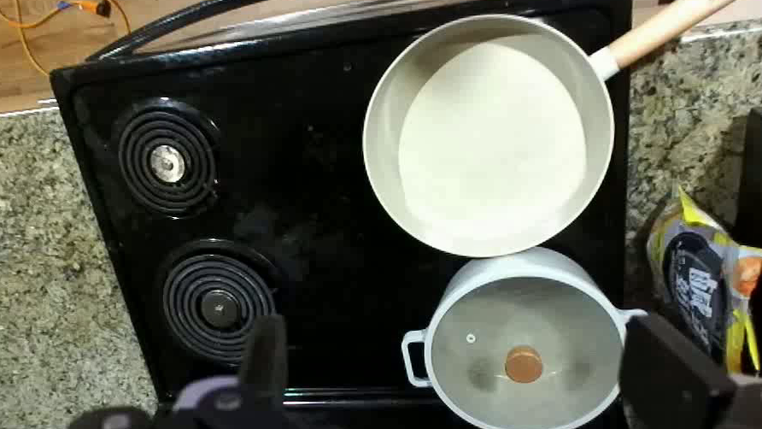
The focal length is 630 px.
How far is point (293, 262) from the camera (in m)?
0.93
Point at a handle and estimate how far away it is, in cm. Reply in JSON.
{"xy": [414, 337], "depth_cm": 81.9}
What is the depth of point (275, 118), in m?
0.84
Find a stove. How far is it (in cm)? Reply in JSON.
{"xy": [251, 232], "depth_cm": 92.0}
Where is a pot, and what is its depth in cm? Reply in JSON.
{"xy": [520, 337], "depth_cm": 81.2}
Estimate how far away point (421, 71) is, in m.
0.76
